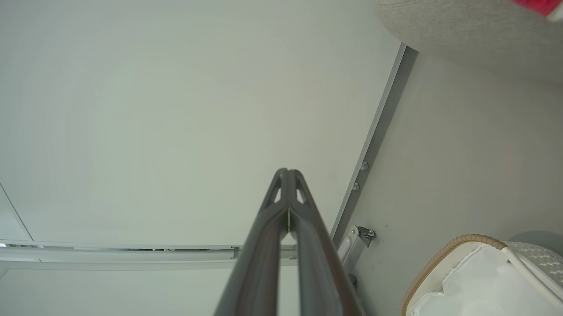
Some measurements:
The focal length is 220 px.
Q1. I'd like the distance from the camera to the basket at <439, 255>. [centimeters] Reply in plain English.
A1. Measured from the camera, the basket at <439, 255> is 35.2 cm away.

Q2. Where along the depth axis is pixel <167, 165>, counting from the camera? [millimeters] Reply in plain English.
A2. Along the camera's viewing axis, pixel <167, 165> is 661 mm out.

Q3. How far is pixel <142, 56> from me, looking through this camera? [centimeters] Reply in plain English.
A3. Pixel <142, 56> lies at roughly 51.3 cm from the camera.

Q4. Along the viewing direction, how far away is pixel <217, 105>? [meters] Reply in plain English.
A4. Pixel <217, 105> is at a depth of 0.603 m.

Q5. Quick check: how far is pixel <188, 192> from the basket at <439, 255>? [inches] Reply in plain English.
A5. From pixel <188, 192> to the basket at <439, 255> it is 27.0 in.

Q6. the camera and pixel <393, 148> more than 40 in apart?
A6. No.

